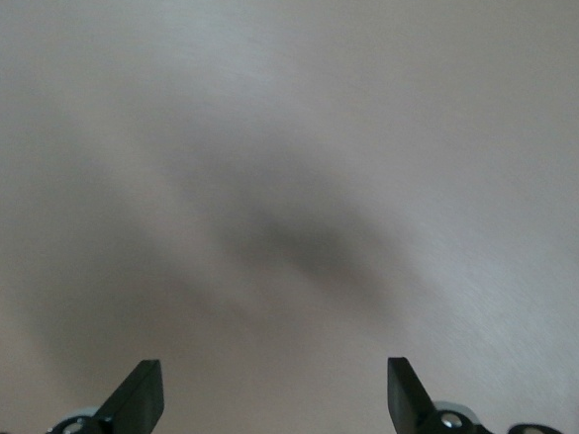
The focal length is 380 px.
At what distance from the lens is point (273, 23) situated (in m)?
0.302

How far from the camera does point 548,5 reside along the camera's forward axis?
0.253 metres

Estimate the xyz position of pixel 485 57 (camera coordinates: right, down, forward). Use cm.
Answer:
(13.5, -11.0, 26.0)

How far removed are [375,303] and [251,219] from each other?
109 millimetres

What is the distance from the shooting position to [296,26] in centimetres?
29.7

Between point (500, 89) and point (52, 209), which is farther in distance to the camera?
point (52, 209)

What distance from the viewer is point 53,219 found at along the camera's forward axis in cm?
33.6

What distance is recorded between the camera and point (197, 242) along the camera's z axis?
0.301 m

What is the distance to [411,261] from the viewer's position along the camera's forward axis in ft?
0.854

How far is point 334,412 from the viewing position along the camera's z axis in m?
0.263

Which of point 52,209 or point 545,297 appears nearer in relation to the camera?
point 545,297

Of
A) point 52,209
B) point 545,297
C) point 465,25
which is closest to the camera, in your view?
point 545,297

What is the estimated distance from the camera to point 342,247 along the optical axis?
27.3cm

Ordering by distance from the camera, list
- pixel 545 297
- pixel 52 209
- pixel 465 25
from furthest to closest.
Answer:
pixel 52 209, pixel 465 25, pixel 545 297

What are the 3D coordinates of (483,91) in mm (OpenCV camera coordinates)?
(133, -86, 259)

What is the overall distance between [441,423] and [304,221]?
19.1 centimetres

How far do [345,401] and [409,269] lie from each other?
0.336 feet

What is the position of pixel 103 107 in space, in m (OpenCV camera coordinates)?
(-0.160, -0.094, 0.334)

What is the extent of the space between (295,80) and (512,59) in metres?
0.152

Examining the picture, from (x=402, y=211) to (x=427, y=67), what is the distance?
0.104 meters

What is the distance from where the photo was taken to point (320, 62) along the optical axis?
290 mm

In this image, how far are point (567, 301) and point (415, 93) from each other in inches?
6.68

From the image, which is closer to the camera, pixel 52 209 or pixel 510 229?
pixel 510 229
